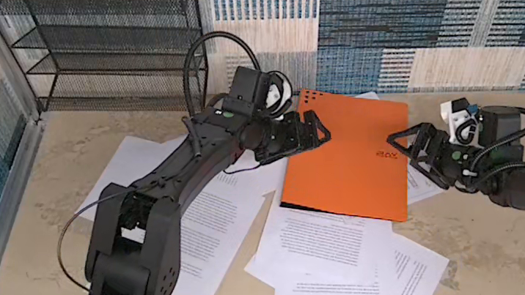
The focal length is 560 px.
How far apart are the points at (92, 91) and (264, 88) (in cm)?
54.9
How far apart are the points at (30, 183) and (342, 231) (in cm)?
62.7
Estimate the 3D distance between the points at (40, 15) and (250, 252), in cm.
62.1
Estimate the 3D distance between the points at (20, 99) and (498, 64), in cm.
105.1
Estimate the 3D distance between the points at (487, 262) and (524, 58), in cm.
48.8
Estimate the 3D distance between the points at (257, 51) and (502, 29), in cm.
51.0
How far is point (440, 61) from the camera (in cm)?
121.4
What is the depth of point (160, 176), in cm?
66.2
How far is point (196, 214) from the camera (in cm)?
104.0
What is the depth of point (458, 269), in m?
0.972
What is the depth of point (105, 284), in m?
0.630
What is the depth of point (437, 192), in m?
1.048
